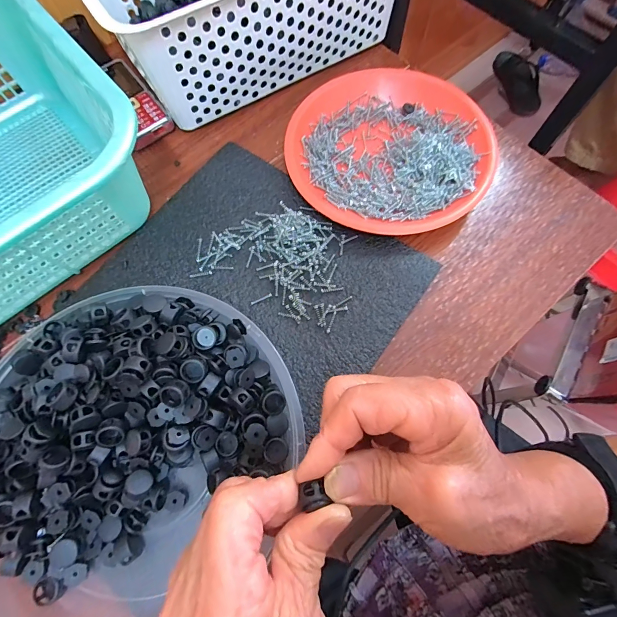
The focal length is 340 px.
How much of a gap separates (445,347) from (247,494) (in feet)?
0.688

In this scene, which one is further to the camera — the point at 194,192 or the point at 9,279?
the point at 194,192

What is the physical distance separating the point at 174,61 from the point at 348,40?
7.66 inches

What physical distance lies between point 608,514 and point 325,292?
219mm

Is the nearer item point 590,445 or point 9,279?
point 590,445

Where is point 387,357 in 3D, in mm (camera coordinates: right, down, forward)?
(68, 42, 290)

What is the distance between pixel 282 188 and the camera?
1.087 ft

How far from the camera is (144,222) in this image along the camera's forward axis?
32.2 centimetres

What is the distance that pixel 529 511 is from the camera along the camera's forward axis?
0.148 meters

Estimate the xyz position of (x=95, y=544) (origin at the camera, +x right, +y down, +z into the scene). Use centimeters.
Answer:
(-14.4, 16.0, 22.9)

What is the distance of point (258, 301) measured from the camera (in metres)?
0.293

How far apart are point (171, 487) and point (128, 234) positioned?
0.223 m

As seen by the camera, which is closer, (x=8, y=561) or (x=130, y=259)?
(x=8, y=561)

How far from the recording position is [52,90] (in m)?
0.375

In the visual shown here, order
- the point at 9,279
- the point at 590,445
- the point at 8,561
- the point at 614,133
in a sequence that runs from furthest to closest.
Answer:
the point at 614,133 → the point at 9,279 → the point at 8,561 → the point at 590,445

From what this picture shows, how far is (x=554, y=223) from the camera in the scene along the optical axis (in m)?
0.329

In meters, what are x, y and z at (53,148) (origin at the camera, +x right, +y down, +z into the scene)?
(-0.281, -0.176, 0.370)

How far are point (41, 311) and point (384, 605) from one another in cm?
39.1

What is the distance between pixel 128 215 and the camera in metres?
0.298

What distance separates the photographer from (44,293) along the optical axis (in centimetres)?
30.4

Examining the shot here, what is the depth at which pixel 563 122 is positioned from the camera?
482mm

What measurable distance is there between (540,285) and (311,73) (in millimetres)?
331

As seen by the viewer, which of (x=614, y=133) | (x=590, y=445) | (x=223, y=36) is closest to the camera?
(x=590, y=445)
